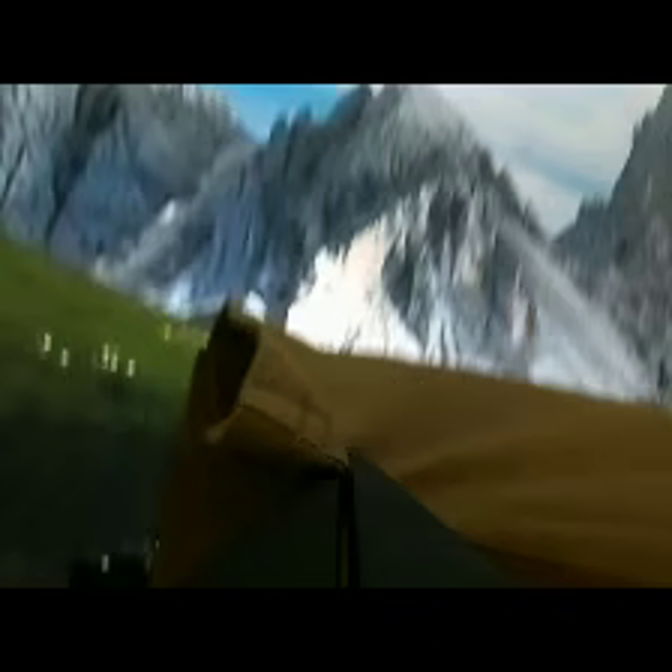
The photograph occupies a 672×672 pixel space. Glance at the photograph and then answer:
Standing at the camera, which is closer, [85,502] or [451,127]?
[85,502]

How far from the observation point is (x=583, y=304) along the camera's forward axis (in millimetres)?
325

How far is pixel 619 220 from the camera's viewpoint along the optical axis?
352mm

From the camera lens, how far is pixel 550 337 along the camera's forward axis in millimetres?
315

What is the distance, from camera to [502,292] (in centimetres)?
31.9

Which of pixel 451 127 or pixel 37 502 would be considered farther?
pixel 451 127

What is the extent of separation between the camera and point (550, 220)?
339mm

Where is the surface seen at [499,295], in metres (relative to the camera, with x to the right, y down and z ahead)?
(0.082, -0.023, 0.319)

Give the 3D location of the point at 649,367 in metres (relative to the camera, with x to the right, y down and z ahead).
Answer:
(0.149, 0.008, 0.320)

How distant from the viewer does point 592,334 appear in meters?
0.32

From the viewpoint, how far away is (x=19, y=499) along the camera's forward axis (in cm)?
24.4

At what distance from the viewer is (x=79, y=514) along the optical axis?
0.25 metres

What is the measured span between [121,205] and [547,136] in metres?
0.21

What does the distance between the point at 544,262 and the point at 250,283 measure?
137 millimetres

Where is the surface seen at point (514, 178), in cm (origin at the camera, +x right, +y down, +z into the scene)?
(9.6, -8.1, 34.4)

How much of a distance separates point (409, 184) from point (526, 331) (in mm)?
85

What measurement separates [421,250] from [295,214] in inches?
2.26

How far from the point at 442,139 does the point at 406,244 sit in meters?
0.06

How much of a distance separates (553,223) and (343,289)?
0.365 ft

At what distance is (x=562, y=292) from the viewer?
32.5cm
